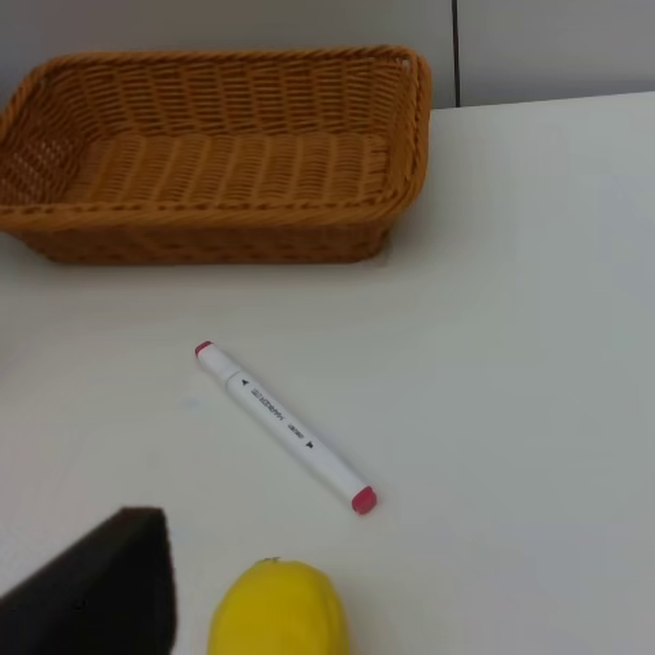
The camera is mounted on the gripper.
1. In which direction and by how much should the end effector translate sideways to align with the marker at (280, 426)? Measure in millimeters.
86 mm to the left
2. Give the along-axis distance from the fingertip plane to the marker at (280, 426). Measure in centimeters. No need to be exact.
29 cm
